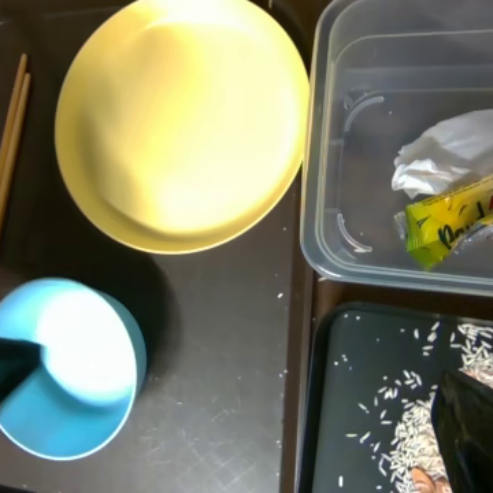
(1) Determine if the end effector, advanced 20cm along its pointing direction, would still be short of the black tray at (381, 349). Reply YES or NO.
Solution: NO.
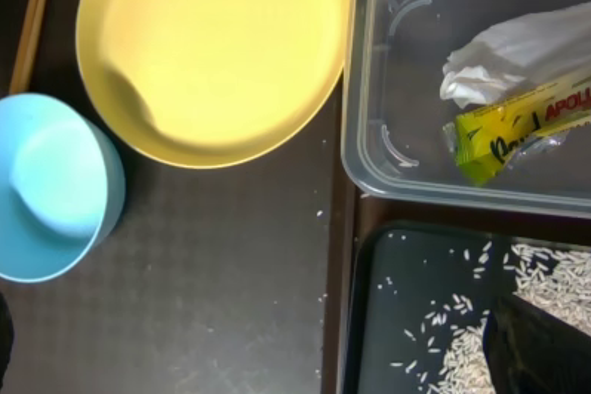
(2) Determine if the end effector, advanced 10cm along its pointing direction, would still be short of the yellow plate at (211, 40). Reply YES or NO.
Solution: YES.
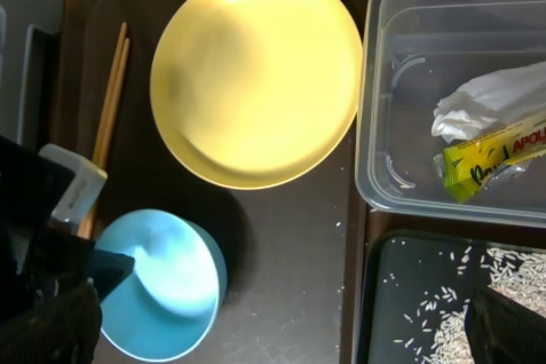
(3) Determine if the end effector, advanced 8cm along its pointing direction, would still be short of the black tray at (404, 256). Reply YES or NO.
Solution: YES.
